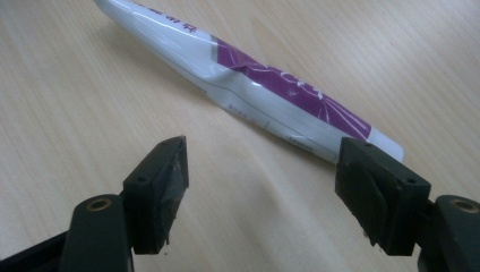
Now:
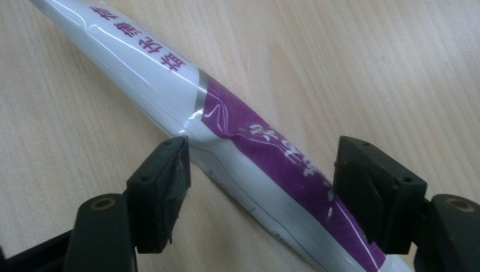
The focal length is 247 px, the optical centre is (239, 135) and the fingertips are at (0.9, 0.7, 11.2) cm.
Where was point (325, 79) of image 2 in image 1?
[297, 36]
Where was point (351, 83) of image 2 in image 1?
[317, 36]
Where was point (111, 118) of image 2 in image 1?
[149, 84]
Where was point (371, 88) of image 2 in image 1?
[333, 37]
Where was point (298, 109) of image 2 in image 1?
[282, 59]
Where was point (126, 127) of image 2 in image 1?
[161, 89]
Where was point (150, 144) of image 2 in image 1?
[180, 97]
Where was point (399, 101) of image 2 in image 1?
[356, 43]
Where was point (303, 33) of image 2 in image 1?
[273, 8]
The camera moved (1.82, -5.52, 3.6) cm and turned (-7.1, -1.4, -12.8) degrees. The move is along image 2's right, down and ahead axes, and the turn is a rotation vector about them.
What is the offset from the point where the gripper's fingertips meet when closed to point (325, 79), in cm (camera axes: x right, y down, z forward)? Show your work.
Same point in image 1: (297, 36)
Lens distortion: small
With the camera's turn undone = (297, 36) rotated by (7.1, 1.4, 12.8) degrees = (332, 15)
Disparity in y = 15 − 79 = -64 px
Pixels from centre = 15 − 135 = -120 px
Depth = (focal length × move down − pixels from centre × move ahead) / disparity = (247 × (-5.52) − (-120) × 3.6) / (-64) = (-1363.44 − (-432)) / (-64) = -931.44 / (-64) = 14.6 cm
Right of the camera = (x − centre x) × depth / focal length = (325 − 239) × 14.6 / 247 = 5.1 cm
Down from the camera = (y − centre y) × depth / focal length = (79 − 135) × 14.6 / 247 = -3.3 cm
From the fingertips = (right, down, depth) − fingertips = (5.1, -3.3, 14.6) − (0.9, 0.7, 11.2) = (4.2, -4.0, 3.4) cm
If I closed now, would that point be between the fingertips? no
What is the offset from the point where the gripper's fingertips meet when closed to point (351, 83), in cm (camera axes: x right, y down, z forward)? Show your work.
Same point in image 1: (317, 36)
Lens distortion: small
With the camera's turn undone = (317, 36) rotated by (7.1, 1.4, 12.8) degrees = (353, 20)
Disparity in y = 20 − 83 = -63 px
Pixels from centre = 20 − 135 = -115 px
Depth = (focal length × move down − pixels from centre × move ahead) / disparity = (247 × (-5.52) − (-115) × 3.6) / (-63) = (-1363.44 − (-414)) / (-63) = -949.44 / (-63) = 15.1 cm
Right of the camera = (x − centre x) × depth / focal length = (351 − 239) × 15.1 / 247 = 6.8 cm
Down from the camera = (y − centre y) × depth / focal length = (83 − 135) × 15.1 / 247 = -3.2 cm
From the fingertips = (right, down, depth) − fingertips = (6.8, -3.2, 15.1) − (0.9, 0.7, 11.2) = (5.9, -3.9, 3.9) cm
If I closed now, would that point be between the fingertips? no
